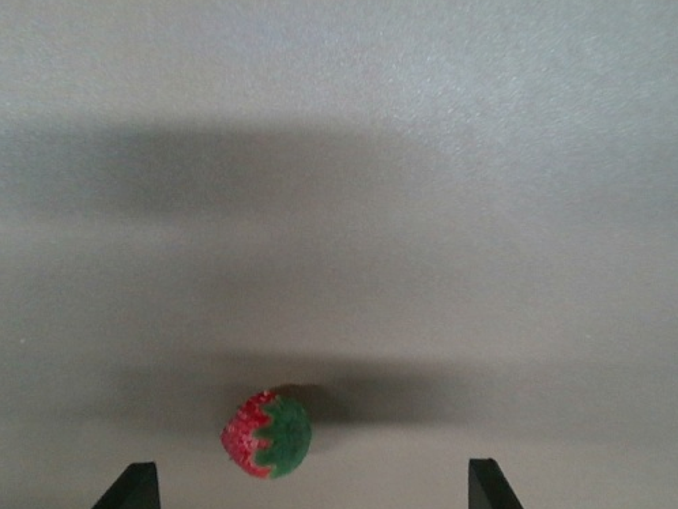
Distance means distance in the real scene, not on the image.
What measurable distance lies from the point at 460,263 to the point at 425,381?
0.049 meters

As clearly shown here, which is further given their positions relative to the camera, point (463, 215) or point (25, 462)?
point (25, 462)

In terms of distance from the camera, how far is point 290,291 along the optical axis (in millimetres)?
196

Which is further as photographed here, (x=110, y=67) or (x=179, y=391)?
(x=179, y=391)

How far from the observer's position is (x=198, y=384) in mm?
206

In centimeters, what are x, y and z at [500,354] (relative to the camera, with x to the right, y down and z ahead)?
(6.2, 3.9, 19.9)

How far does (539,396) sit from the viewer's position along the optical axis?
20.3 cm

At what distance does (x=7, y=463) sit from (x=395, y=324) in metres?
0.172

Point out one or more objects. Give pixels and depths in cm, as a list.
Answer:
- strawberry (267, 432): 18.9 cm

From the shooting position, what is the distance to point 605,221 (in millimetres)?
186

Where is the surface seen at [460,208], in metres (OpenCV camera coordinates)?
(0.043, -0.016, 0.187)

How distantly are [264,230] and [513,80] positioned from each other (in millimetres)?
99

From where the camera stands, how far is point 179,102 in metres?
0.181

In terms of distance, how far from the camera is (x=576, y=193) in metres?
0.184

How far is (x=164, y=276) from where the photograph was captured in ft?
0.643

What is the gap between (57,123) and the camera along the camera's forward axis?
0.601 feet

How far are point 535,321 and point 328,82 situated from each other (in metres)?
0.115

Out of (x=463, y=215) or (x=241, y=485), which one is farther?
(x=241, y=485)
